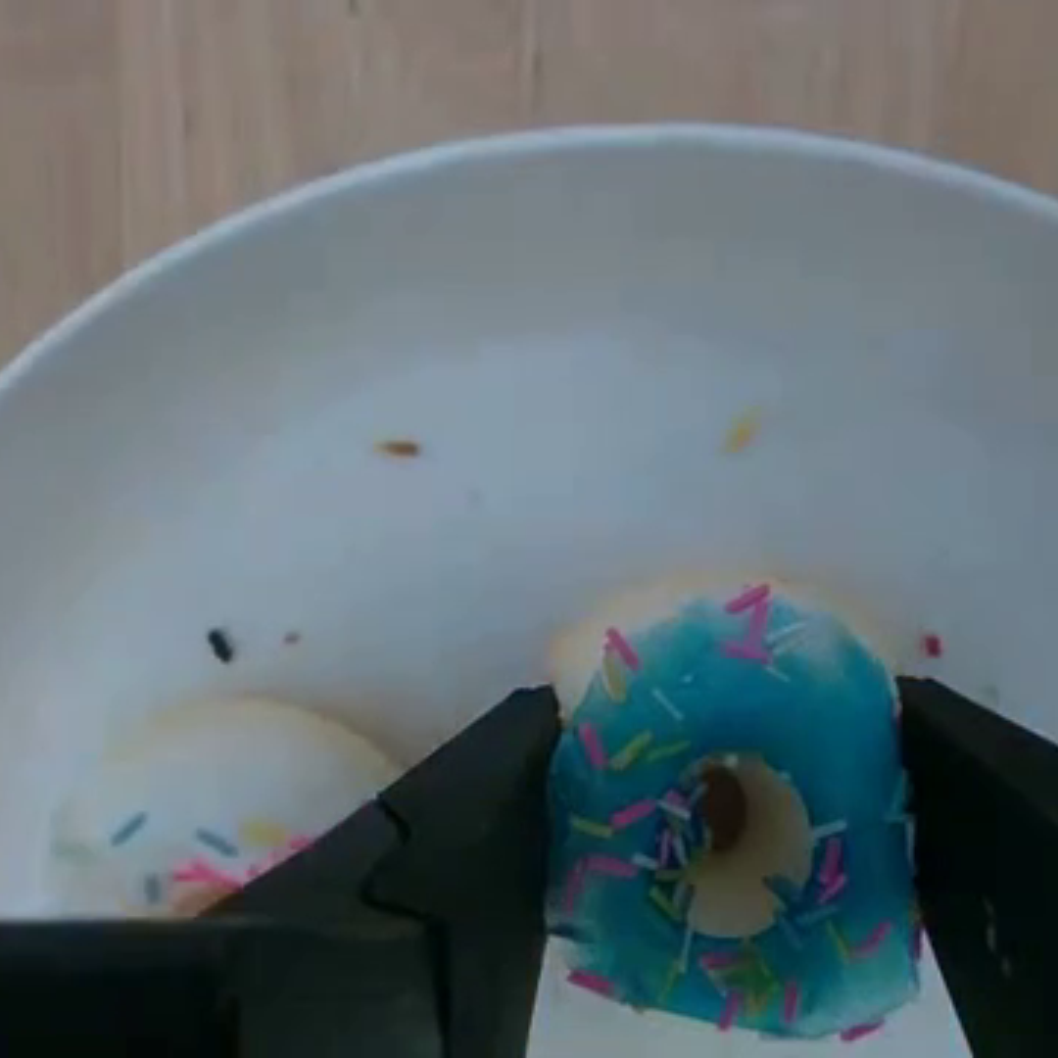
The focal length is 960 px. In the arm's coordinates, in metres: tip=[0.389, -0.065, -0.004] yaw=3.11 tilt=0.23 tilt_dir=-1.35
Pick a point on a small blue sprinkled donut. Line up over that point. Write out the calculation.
Small blue sprinkled donut: at (724, 800)
Going straight down, the gripper lands at: (715, 705)
Error right in the picture ~ 0.000 m
Error up in the picture ~ -0.004 m
Picture right, in the arm's axes = (cos(yaw), sin(yaw)) = (cos(3.11), sin(3.11)) = (-1.000, 0.032)
Picture up, in the arm's axes = (-sin(yaw), cos(yaw)) = (-0.032, -1.000)
Move = error right * picture right + error up * picture up = 0.000 * (-1.000, 0.032) + (-0.004) * (-0.032, -1.000) = (0.000, 0.004) m
New position = tip + move = (0.389, -0.065) + (0.000, 0.004) = (0.389, -0.061) m
Distance to move = sqrt(0.000**2 + 0.004**2) = 0.004 m
Lined up to begin with (within 0.02 m)? 0.004 < 0.02, so yes
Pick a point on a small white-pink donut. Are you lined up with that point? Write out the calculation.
Small white-pink donut: at (204, 833)
Going straight down, the gripper lands at: (715, 705)
Error right in the picture ~ -0.052 m
Error up in the picture ~ -0.009 m
Picture right, in the arm's axes = (cos(yaw), sin(yaw)) = (cos(3.11), sin(3.11)) = (-1.000, 0.032)
Picture up, in the arm's axes = (-sin(yaw), cos(yaw)) = (-0.032, -1.000)
Move = error right * picture right + error up * picture up = -0.052 * (-1.000, 0.032) + (-0.009) * (-0.032, -1.000) = (0.052, 0.007) m
New position = tip + move = (0.389, -0.065) + (0.052, 0.007) = (0.441, -0.058) m
Distance to move = sqrt(0.052**2 + 0.007**2) = 0.052 m
Lined up (within 0.02 m)? 0.052 >= 0.02, so no
